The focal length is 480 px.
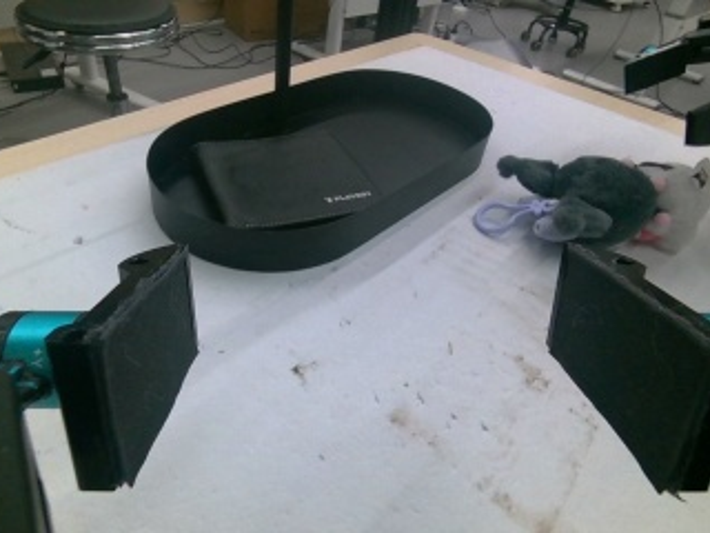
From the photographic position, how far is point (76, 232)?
0.901ft

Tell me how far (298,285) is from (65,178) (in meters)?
0.183

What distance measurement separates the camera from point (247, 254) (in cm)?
26.2

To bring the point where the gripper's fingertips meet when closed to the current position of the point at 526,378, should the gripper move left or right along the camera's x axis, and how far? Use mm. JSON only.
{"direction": "right", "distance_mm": 80}

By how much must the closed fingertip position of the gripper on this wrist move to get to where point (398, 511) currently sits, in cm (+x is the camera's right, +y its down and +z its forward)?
(1.2, 8.5, 6.8)

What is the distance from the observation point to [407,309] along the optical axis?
0.873ft

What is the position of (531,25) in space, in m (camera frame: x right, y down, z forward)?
(1.205, -1.654, 3.344)

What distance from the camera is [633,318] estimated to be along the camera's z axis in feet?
0.274

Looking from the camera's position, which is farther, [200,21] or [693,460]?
[200,21]

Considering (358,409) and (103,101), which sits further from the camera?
(103,101)

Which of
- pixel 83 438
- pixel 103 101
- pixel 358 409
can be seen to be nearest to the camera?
pixel 83 438

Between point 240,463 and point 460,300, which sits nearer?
point 240,463

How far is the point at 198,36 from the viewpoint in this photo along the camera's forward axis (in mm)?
2547

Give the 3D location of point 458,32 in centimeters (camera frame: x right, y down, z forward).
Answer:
(65.7, -150.3, 310.5)

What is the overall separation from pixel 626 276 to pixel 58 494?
0.189 meters

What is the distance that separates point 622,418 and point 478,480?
4.91 inches

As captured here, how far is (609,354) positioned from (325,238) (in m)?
0.196

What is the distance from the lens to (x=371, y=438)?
0.202m

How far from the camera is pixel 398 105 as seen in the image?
1.487 feet

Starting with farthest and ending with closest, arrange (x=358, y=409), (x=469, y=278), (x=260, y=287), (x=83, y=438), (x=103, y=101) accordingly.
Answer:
1. (x=103, y=101)
2. (x=469, y=278)
3. (x=260, y=287)
4. (x=358, y=409)
5. (x=83, y=438)

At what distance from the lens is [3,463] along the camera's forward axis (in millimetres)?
47

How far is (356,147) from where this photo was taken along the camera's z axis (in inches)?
15.70

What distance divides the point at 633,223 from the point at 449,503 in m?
0.216

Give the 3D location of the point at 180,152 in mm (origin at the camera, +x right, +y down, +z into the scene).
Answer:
(-123, -80, 330)

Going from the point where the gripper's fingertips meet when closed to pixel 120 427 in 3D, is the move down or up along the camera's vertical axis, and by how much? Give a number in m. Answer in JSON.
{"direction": "down", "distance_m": 0.018}

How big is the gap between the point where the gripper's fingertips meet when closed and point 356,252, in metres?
0.186

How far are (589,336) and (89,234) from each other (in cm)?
27.2
